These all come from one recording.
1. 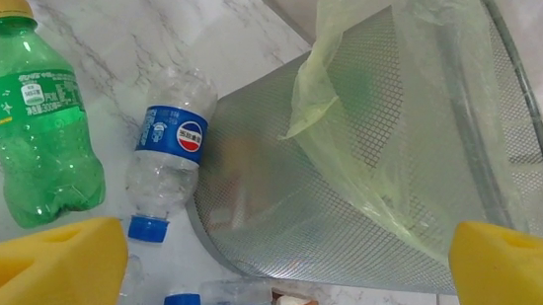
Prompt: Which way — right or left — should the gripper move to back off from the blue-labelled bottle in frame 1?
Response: Right.

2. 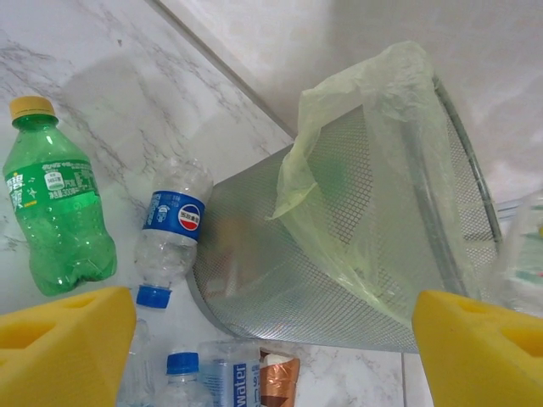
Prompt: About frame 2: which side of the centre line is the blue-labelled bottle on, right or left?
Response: Left.

